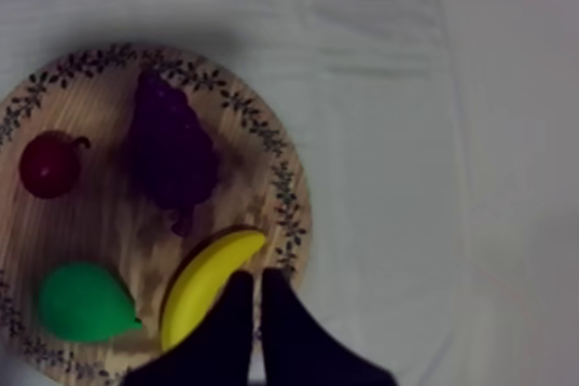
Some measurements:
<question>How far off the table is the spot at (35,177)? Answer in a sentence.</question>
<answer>Its height is 3.8 centimeters.</answer>
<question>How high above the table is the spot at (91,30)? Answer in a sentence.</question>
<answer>Its height is 0.0 centimeters.</answer>
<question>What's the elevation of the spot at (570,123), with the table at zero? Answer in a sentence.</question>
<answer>It's 13.3 centimeters up.</answer>
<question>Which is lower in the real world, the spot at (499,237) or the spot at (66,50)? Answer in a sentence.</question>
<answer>The spot at (66,50) is lower.</answer>
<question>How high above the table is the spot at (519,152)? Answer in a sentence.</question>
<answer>It's 6.5 centimeters up.</answer>
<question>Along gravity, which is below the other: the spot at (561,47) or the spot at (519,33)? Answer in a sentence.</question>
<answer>It's the spot at (519,33).</answer>
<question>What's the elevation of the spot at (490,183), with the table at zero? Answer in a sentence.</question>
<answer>It's 2.5 centimeters up.</answer>
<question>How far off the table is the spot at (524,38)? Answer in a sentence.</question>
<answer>It's 9.3 centimeters up.</answer>
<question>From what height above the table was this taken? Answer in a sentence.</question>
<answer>It's 34.5 centimeters up.</answer>
